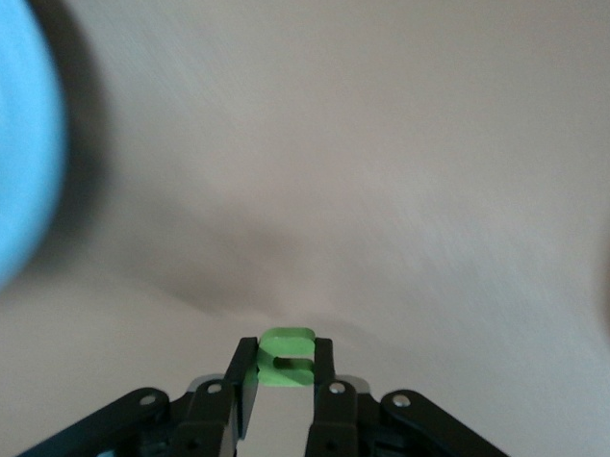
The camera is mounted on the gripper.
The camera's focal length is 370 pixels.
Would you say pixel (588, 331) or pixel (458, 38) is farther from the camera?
pixel (588, 331)

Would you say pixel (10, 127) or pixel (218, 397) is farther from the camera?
pixel (10, 127)

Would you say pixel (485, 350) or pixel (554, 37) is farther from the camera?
pixel (485, 350)

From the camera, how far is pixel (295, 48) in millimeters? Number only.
177

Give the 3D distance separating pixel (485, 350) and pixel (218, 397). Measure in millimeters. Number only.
168

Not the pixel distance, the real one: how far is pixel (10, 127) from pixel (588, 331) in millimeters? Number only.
320

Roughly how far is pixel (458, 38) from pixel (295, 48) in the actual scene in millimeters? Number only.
79

